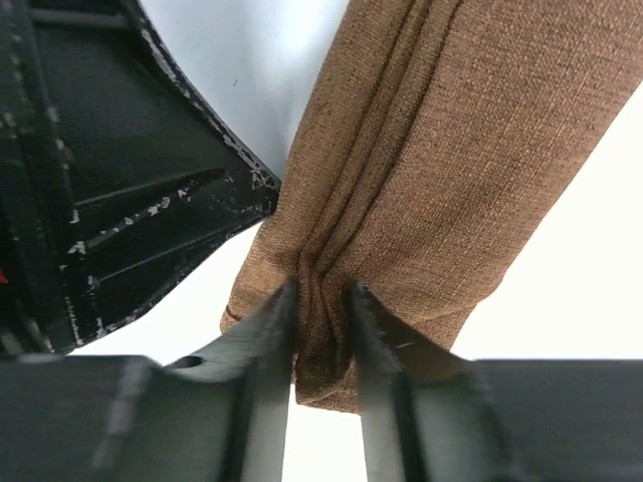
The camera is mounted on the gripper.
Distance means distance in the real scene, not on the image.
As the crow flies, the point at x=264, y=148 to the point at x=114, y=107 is three inches.
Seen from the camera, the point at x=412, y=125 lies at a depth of five inches.
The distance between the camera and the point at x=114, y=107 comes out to three inches.
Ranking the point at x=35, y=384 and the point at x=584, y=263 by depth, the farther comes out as the point at x=584, y=263.
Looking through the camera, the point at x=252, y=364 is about three inches away.
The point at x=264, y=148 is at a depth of six inches.
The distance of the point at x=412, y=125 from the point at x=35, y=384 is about five inches.
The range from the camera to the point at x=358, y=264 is six inches.
